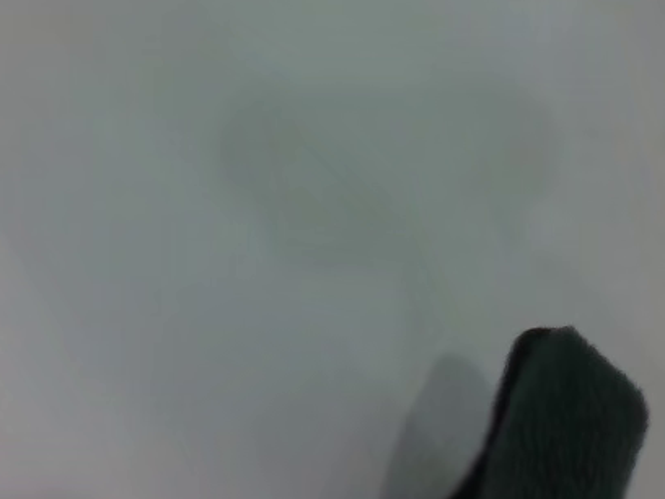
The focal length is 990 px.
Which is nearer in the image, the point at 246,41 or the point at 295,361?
the point at 295,361

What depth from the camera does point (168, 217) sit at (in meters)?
0.253

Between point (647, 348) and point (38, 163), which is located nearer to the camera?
point (38, 163)

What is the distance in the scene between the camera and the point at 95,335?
233mm

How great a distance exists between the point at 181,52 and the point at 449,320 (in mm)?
106

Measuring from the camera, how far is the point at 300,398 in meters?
0.242

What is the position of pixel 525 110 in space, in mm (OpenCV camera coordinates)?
(60, -43, 309)

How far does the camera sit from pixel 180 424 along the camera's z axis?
9.03 inches

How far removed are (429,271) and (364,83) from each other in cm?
6.3

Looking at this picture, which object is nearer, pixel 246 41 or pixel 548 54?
pixel 246 41

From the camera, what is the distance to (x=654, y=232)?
301 millimetres

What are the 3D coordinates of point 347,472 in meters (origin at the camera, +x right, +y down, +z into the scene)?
(0.004, 0.052, 0.237)

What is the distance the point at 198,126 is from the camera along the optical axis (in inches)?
10.59

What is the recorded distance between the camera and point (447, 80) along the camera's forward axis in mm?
305

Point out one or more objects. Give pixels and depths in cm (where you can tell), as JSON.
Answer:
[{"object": "rag", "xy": [559, 459]}, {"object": "table", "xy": [25, 51], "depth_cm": 26.3}]

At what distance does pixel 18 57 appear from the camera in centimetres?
26.1

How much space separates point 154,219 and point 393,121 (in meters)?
0.080

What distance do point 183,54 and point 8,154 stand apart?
0.059m
